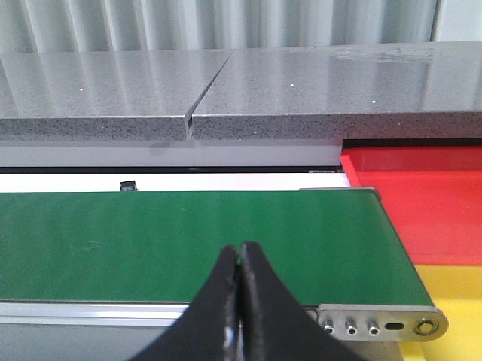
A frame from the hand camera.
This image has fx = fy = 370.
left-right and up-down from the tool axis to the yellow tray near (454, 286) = 18.2 cm right; 13.5 cm down
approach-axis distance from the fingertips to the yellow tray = 17.2 cm
